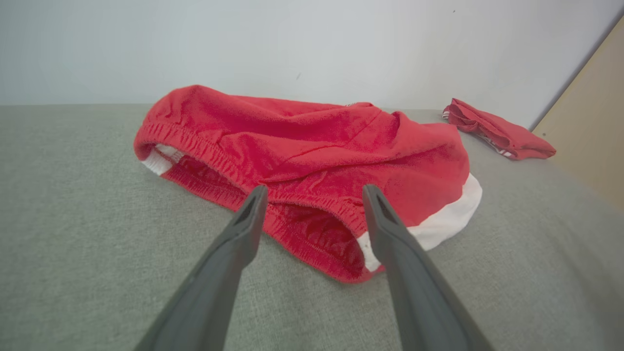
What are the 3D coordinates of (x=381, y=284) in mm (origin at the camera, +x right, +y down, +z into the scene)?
(53, 74, 178)

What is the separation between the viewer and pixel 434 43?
62.0cm

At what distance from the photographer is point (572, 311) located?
0.701 feet

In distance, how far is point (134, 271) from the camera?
0.14 metres

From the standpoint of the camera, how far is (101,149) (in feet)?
0.71

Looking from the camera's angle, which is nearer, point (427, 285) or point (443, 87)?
point (427, 285)

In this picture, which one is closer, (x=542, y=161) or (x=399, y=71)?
(x=542, y=161)

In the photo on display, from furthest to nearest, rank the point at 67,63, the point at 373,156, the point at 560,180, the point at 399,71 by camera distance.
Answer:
the point at 399,71, the point at 560,180, the point at 67,63, the point at 373,156

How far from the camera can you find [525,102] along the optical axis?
3.182 feet

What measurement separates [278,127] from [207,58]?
35.3 cm

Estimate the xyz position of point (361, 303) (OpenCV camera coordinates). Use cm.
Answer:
(3.5, 8.2, 16.6)

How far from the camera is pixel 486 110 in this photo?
0.90 metres

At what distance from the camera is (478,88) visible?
0.80 meters

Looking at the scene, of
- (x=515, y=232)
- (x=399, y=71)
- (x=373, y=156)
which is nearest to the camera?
(x=373, y=156)

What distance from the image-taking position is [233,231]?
0.275 ft

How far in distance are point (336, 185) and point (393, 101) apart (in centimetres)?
60.0

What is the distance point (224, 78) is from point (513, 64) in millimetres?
957

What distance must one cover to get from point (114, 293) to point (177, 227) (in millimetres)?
53

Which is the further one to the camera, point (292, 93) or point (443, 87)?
point (443, 87)

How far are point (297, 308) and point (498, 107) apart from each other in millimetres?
1138

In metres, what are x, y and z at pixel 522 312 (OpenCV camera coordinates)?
(0.183, 0.109, 0.196)

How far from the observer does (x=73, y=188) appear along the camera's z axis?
17.6 centimetres

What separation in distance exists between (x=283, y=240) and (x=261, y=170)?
5.6cm
